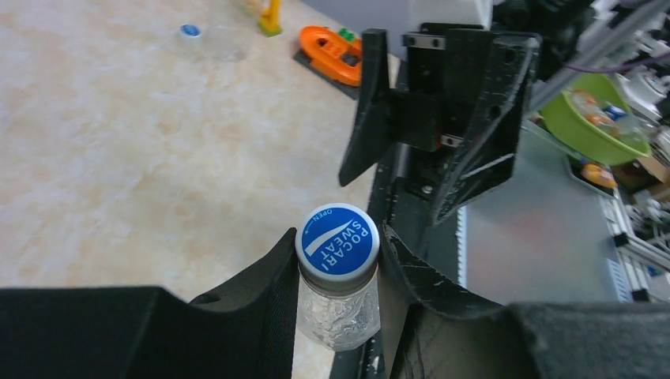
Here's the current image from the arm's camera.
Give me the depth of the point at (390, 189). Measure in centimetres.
52.9 centimetres.
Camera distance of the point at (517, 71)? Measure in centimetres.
20.0 centimetres.
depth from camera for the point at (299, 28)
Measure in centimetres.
63.2 centimetres.
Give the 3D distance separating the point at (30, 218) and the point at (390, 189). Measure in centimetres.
42.3 centimetres.
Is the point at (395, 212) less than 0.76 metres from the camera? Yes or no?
Yes.
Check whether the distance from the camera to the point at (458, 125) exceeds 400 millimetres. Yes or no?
No.
